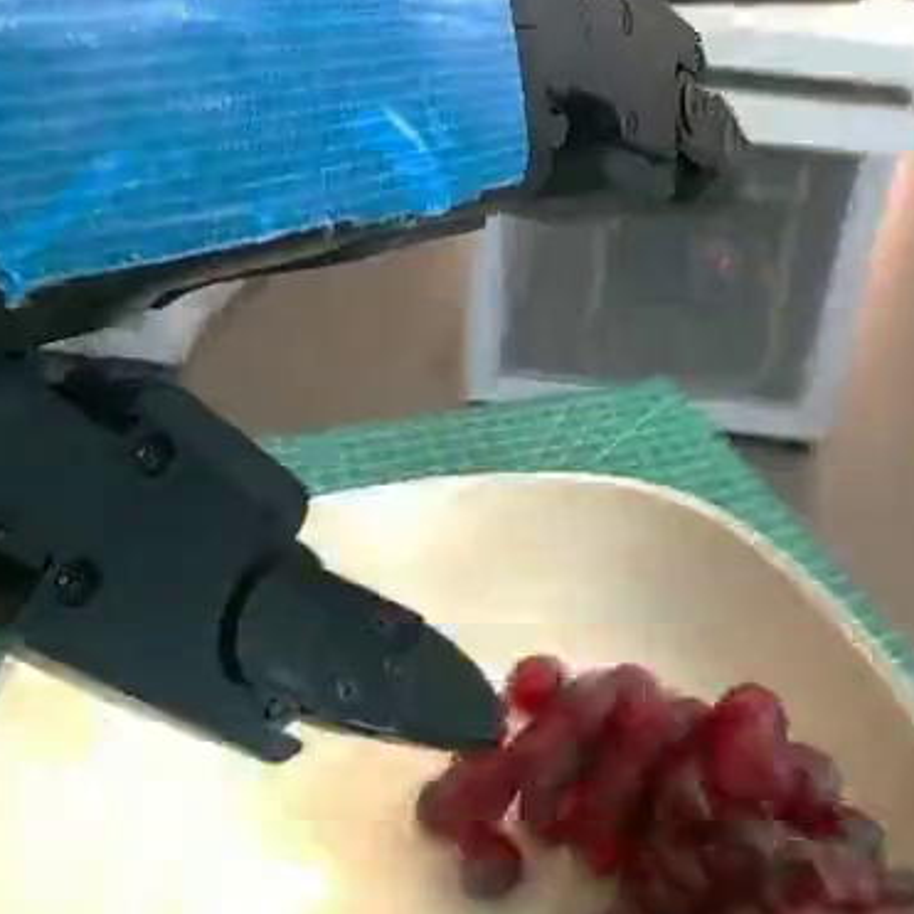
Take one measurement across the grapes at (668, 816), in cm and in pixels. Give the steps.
Real size ≈ 12.0 cm
Edges: (417, 816), (868, 816)
Size in the image = 868 − 417 = 451 px
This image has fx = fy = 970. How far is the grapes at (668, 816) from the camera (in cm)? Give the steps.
Distance = focal length × real size ÷ size in the image = 970 × 12.0 ÷ 451 = 25.8 cm
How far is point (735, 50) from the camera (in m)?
1.14
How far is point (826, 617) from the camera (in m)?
0.28
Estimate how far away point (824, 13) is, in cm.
120.8
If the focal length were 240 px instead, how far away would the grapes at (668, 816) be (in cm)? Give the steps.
Distance = focal length × real size ÷ size in the image = 240 × 12.0 ÷ 451 = 6.4 cm
